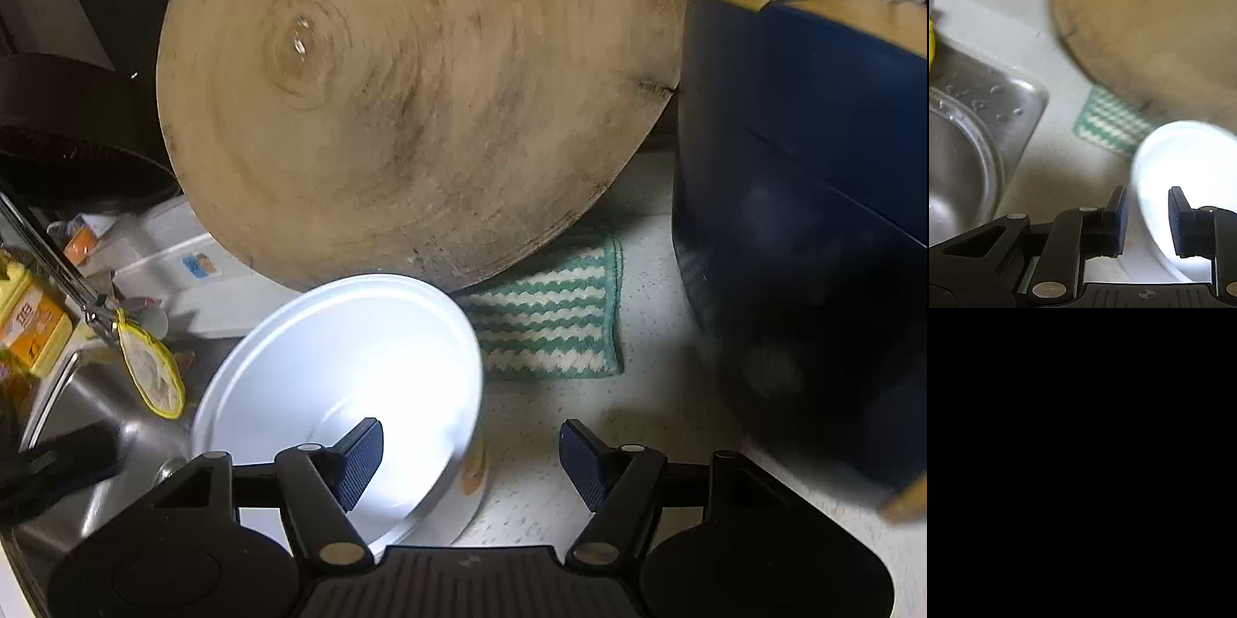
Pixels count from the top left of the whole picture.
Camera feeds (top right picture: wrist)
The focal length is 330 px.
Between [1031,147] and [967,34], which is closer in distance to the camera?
[1031,147]

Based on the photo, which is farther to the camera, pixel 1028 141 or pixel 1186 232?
pixel 1028 141

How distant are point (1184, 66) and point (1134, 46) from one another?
0.050 meters

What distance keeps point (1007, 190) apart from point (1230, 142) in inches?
7.17

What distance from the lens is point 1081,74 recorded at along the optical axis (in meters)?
0.354

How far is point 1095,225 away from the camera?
0.100 meters

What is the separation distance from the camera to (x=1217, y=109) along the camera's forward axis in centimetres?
29.7

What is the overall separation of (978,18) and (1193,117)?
0.881 feet

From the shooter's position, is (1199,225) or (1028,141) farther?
(1028,141)

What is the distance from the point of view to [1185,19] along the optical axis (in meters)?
0.262

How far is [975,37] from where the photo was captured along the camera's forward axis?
0.340 metres

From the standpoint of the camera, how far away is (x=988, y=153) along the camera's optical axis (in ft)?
0.968

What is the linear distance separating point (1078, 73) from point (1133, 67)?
7.6cm

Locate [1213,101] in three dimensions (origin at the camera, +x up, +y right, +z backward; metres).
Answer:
(0.049, 0.124, -0.294)

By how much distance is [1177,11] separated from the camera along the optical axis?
0.857 feet

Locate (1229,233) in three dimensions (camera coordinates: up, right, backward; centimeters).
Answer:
(-2.3, 3.9, -8.2)

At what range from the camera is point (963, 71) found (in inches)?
12.86

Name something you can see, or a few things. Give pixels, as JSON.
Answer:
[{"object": "white plastic cup", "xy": [1202, 176]}]
